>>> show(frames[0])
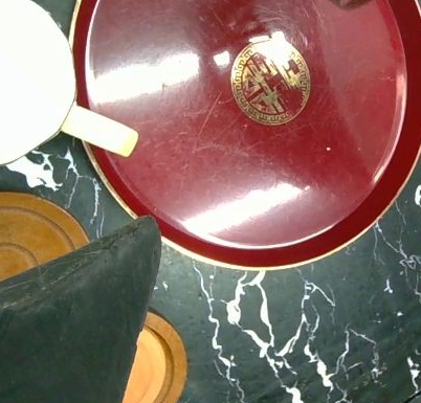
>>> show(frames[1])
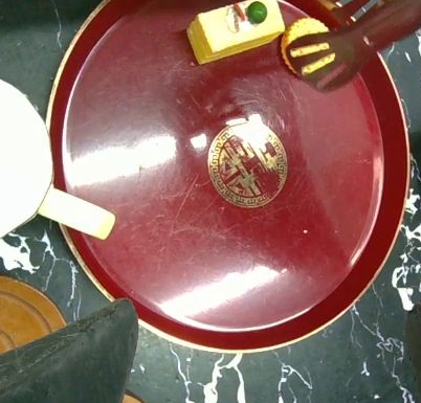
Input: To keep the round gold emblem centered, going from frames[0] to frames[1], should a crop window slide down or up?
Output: down
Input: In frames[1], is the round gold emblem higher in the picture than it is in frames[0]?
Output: no
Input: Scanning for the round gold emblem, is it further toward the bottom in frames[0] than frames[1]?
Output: no
